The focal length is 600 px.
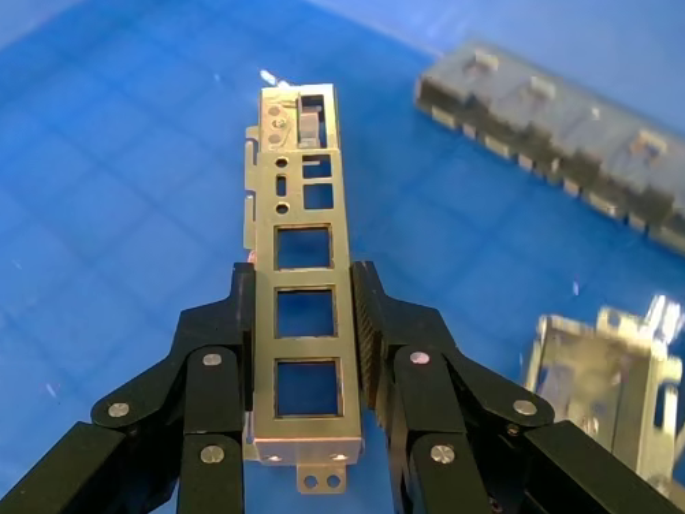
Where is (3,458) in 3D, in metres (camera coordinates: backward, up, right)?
(-0.160, -0.059, -0.099)

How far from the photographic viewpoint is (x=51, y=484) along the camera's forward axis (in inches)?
3.26

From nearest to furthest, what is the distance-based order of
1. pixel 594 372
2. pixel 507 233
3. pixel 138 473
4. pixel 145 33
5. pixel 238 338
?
pixel 138 473 → pixel 238 338 → pixel 594 372 → pixel 507 233 → pixel 145 33

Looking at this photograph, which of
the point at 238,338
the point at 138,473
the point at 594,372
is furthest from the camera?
the point at 594,372

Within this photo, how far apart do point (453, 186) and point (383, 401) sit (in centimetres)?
11.3

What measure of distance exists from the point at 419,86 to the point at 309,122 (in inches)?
2.08

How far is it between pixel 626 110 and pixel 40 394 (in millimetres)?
220

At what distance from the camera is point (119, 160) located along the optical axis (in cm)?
22.5

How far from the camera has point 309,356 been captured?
15.3cm

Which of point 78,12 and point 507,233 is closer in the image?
point 507,233

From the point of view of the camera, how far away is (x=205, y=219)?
211 mm

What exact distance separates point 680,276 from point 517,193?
5.6 centimetres

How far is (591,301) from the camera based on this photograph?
0.194 metres

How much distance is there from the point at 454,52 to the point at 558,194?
68mm

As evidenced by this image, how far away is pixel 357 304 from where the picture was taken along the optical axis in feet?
0.511

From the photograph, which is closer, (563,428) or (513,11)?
(563,428)

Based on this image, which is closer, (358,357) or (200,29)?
(358,357)

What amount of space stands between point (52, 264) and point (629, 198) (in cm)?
19.5

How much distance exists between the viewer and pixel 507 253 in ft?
0.669

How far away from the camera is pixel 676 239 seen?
0.666ft

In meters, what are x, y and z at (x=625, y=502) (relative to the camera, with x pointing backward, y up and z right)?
(-0.090, -0.036, 0.041)

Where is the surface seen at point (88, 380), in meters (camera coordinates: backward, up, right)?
(-0.174, -0.038, -0.079)

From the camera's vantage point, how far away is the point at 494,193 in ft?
0.715
